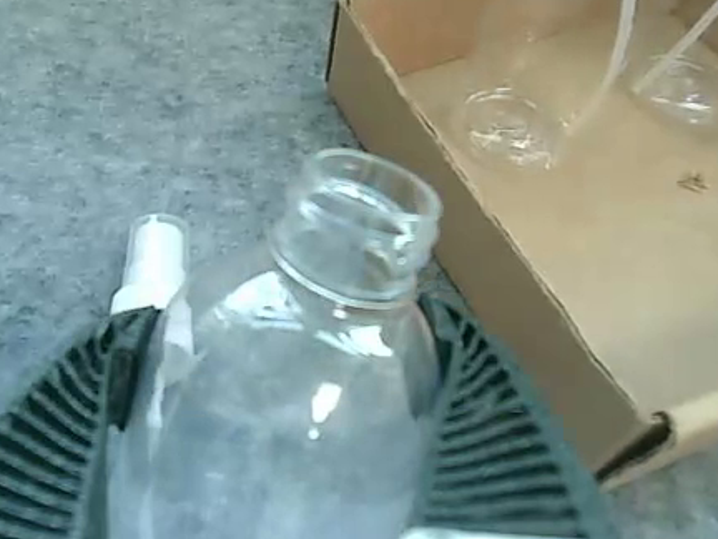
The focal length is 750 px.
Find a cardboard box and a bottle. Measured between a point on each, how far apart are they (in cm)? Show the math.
Cardboard box: at (614, 265), depth ≈ 21.8 cm
Bottle: at (273, 449), depth ≈ 9.6 cm
Difference across the image ≈ 10.3 cm
Depth difference = 21.8 − 9.6 = 12.2 cm
Straight-line distance = √(difference across the image² + depth difference²) = √(10.3² + 12.2²) = 16.0 cm
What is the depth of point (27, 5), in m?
0.29
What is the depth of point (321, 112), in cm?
25.7
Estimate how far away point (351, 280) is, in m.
0.10
